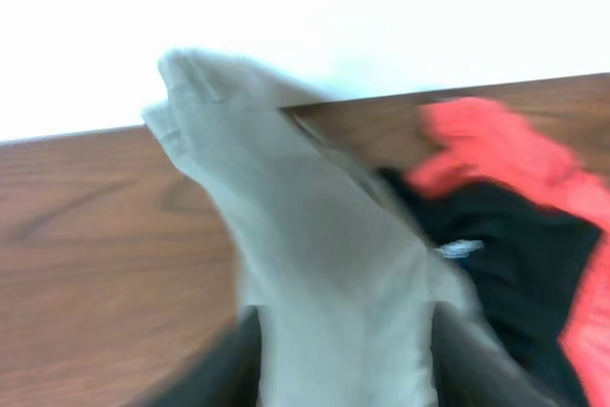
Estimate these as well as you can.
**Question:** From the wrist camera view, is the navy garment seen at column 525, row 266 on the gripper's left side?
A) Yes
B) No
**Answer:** B) No

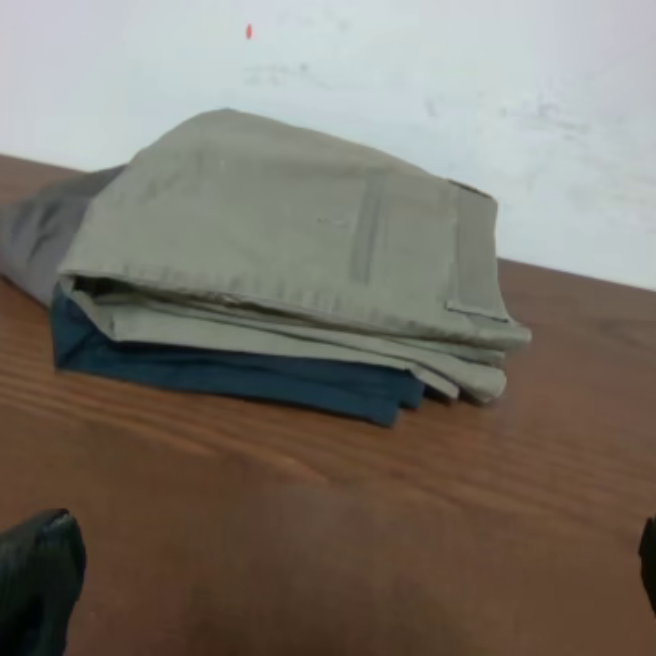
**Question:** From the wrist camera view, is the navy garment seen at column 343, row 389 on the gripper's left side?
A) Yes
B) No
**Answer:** A) Yes

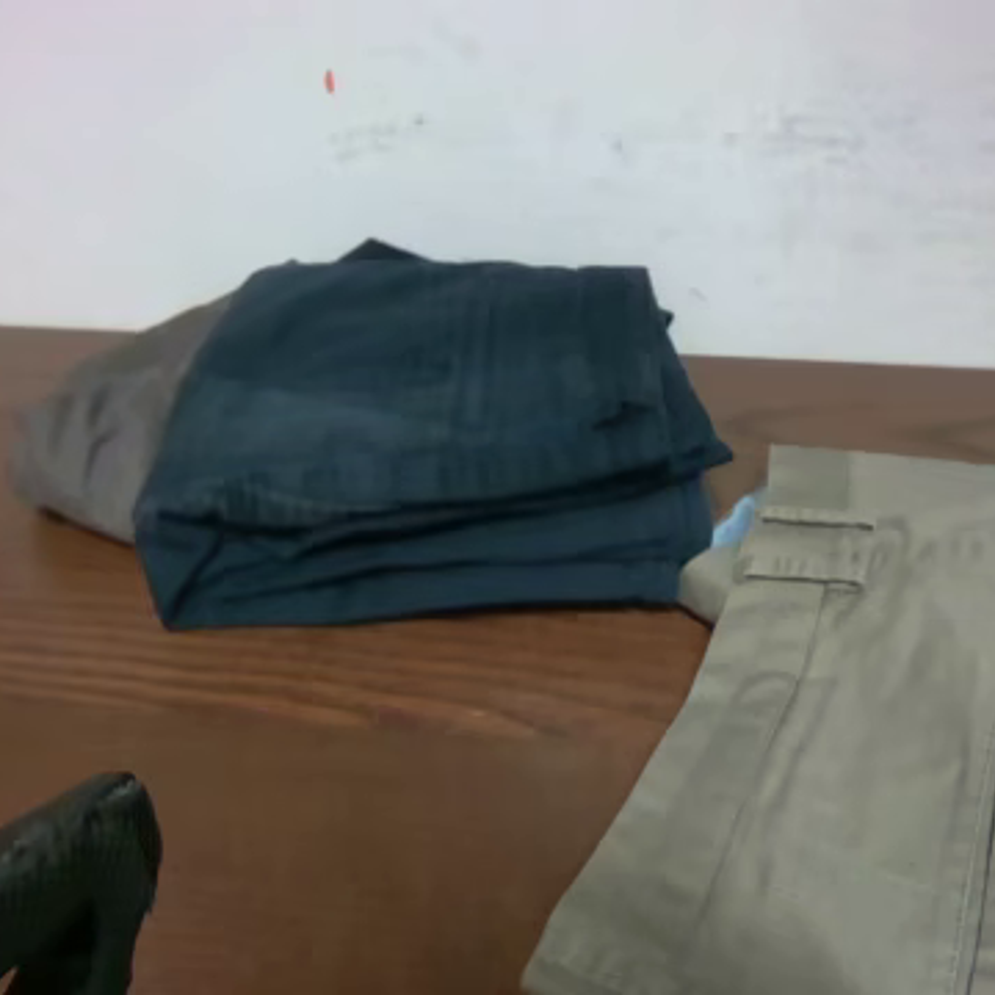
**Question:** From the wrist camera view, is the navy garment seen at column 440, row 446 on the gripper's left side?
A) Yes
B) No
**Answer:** A) Yes

